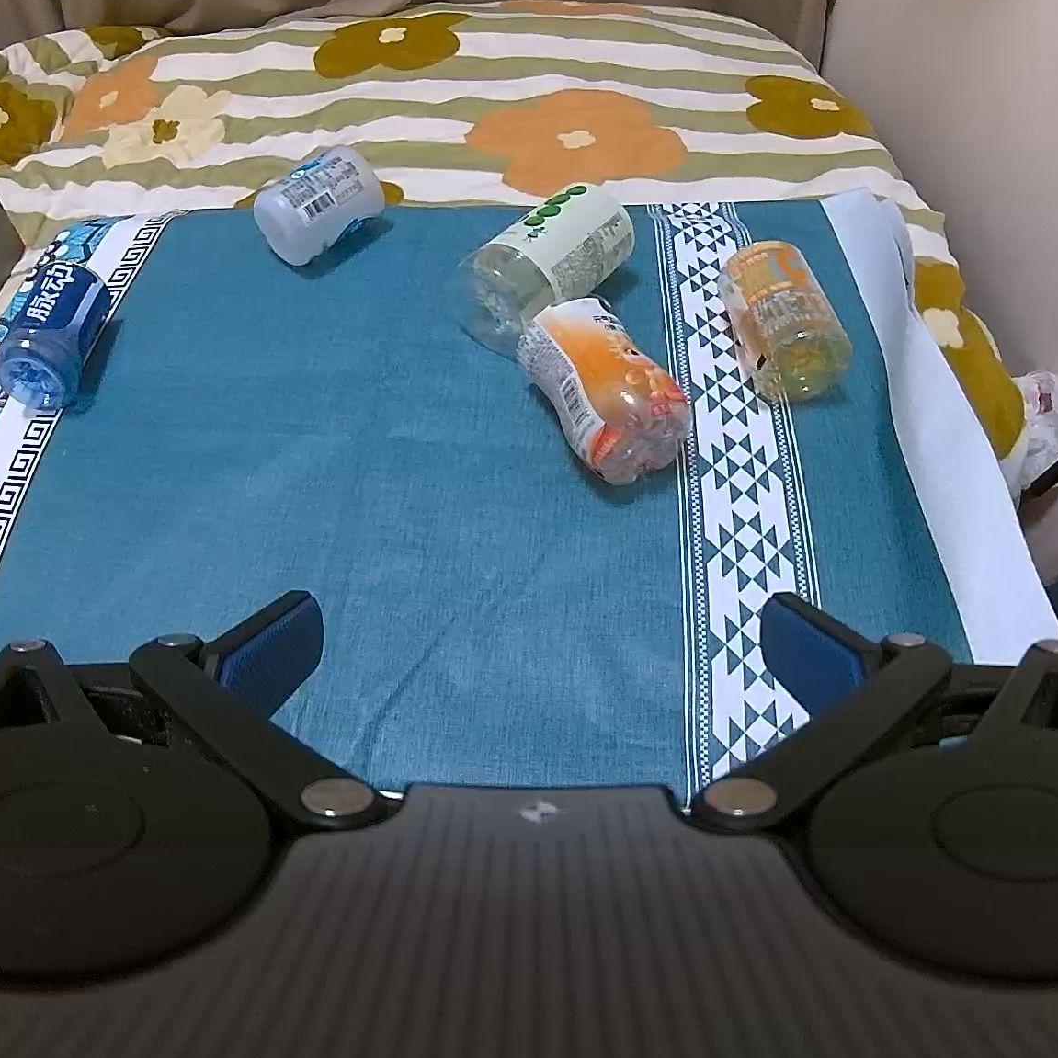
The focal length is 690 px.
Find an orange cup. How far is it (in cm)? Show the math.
Pixel: (609, 389)
Endpoints: (542, 309), (663, 467)
Size in the image = sqrt((663 - 542)**2 + (467 - 309)**2) = 199 px
Real size ~ 9.9 cm
Depth = focal length * real size / size in the image = 690 * 9.9 / 199 = 34.3 cm
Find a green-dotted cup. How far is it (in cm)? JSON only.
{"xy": [554, 260], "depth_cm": 36.5}
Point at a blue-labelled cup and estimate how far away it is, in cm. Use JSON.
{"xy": [51, 322], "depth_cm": 35.5}
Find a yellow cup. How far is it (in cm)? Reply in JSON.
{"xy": [784, 320], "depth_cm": 34.4}
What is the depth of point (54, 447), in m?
0.365
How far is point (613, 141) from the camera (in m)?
0.848
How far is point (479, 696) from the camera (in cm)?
28.9
